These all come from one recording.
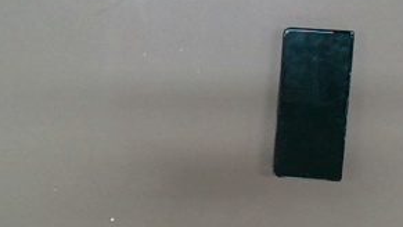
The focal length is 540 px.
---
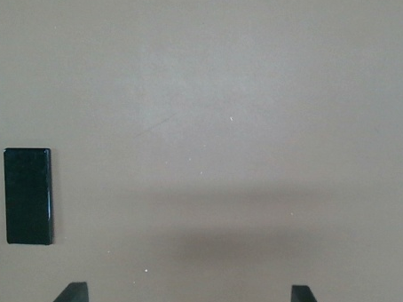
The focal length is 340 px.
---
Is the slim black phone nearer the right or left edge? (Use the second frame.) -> left
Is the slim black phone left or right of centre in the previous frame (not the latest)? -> right
